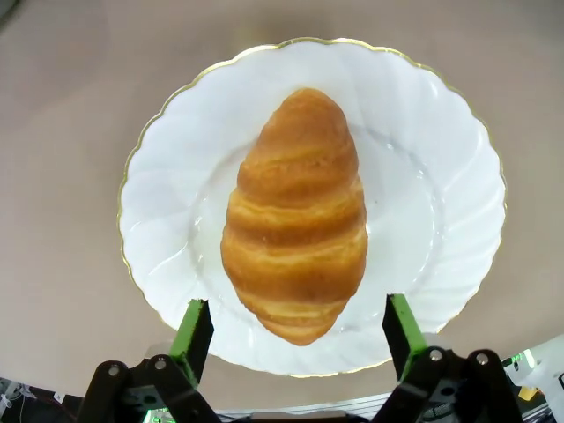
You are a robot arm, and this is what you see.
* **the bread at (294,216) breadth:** 6 cm
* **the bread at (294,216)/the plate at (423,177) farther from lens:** The plate
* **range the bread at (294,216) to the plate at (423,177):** 7 cm
